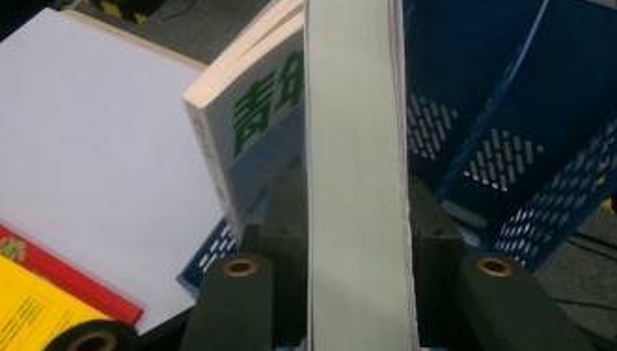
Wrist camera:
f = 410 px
Between the spot at pixel (537, 226) and the spot at pixel (405, 342), the one lying at greater depth is the spot at pixel (537, 226).
Ranking the spot at pixel (97, 266) and the spot at pixel (28, 129) by depth, the farther comes out as the spot at pixel (28, 129).
The vector from the spot at pixel (10, 198) to the spot at pixel (28, 129) has a length of 4 in.
Looking through the camera, the spot at pixel (479, 43) is about 12 in away.
The spot at pixel (10, 198) is at a depth of 19 in.
The segment joining the spot at pixel (563, 178) and the spot at pixel (537, 226) has a length of 2 in.
The spot at pixel (563, 178) appears at a camera distance of 13 in.
